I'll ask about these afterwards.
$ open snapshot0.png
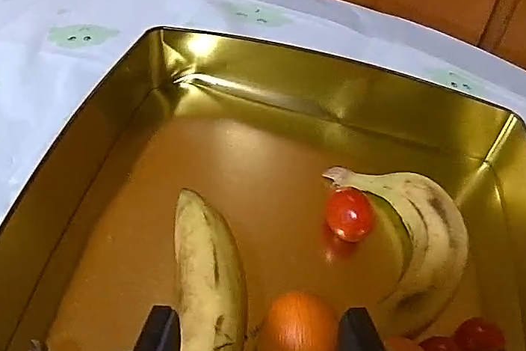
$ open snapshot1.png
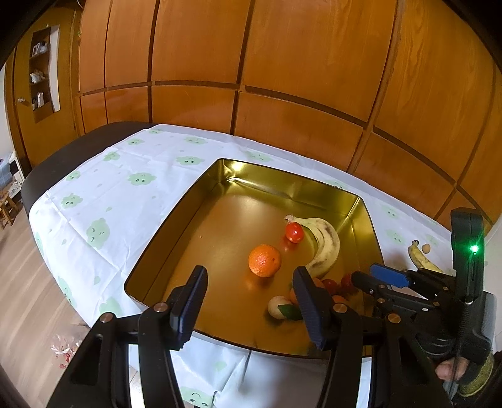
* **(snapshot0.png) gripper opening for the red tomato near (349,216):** 26 millimetres.
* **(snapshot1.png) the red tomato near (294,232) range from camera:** 261 millimetres.
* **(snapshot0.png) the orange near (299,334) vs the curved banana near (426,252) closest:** The orange.
